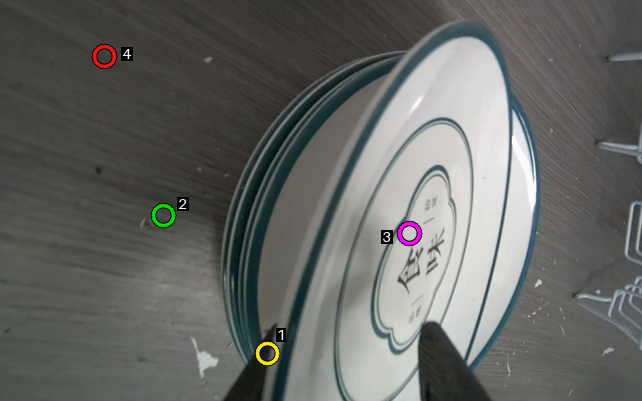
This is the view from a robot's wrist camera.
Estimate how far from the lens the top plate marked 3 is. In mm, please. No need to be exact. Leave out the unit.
123
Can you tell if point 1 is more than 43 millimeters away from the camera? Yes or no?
yes
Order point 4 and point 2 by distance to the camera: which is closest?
point 4
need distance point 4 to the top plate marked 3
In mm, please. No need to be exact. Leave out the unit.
125
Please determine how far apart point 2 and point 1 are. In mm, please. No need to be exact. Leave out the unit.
78
